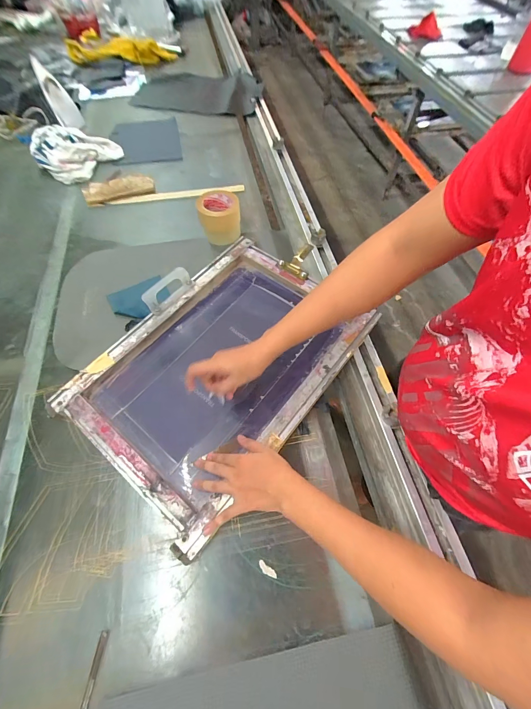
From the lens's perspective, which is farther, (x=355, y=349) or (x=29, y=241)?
(x=29, y=241)

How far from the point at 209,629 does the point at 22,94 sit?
179.2cm

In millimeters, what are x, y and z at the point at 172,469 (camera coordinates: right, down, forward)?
(-164, 202, 532)

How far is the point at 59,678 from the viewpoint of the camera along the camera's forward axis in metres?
0.40

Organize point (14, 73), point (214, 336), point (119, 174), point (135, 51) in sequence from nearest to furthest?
point (214, 336) → point (119, 174) → point (14, 73) → point (135, 51)

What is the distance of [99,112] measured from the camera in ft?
3.84

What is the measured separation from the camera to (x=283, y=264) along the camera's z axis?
27.77 inches

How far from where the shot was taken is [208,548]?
0.48 m

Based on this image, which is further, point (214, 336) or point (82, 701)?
point (214, 336)

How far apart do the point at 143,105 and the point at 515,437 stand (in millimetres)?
1523

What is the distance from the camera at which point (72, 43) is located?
131.1cm

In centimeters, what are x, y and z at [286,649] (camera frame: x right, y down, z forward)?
(2.9, 40.9, 42.1)

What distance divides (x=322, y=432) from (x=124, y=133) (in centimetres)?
125.4

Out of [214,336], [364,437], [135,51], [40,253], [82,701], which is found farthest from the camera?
[135,51]

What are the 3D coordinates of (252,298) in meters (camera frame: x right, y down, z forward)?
(-0.030, -0.130, 0.702)

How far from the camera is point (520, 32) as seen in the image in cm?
136.6

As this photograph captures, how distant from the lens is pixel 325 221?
1.84 metres

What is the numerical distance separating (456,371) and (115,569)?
54.8cm

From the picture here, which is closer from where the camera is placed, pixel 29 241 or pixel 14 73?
pixel 29 241

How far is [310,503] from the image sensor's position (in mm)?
401

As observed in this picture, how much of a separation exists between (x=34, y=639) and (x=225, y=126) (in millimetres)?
1445

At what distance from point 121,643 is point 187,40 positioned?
2147mm

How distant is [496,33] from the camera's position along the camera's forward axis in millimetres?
1587
